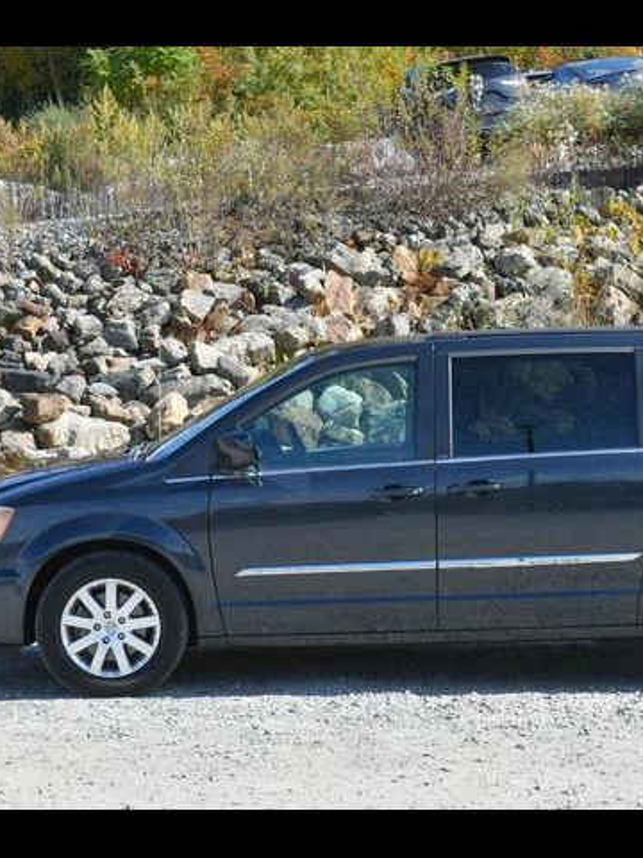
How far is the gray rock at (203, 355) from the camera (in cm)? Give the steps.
Edges: (201, 341), (201, 373)
Real size ≈ 27.4 cm
Apparent size = 373 − 341 = 32 px
Focal length ≈ 1950 px
Depth = focal length × real size ÷ apparent size = 1950 × 27.4 ÷ 32 = 1669.7 cm
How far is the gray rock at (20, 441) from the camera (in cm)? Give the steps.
Edges: (0, 439), (35, 440)
Real size ≈ 27.7 cm
Apparent size = √((35 − 0)² + (440 − 439)²) = 35 px
Depth = focal length × real size ÷ apparent size = 1950 × 27.7 ÷ 35 = 1543.3 cm
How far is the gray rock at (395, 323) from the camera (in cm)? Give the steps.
Edges: (375, 327), (411, 327)
Real size ≈ 31.4 cm
Apparent size = 411 − 375 = 36 px
Depth = focal length × real size ÷ apparent size = 1950 × 31.4 ÷ 36 = 1700.8 cm
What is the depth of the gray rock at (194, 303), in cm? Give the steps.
Edges: (179, 296), (210, 312)
Real size ≈ 31.2 cm
Apparent size = √((210 − 179)² + (312 − 296)²) = 35 px
Depth = focal length × real size ÷ apparent size = 1950 × 31.2 ÷ 35 = 1738.3 cm
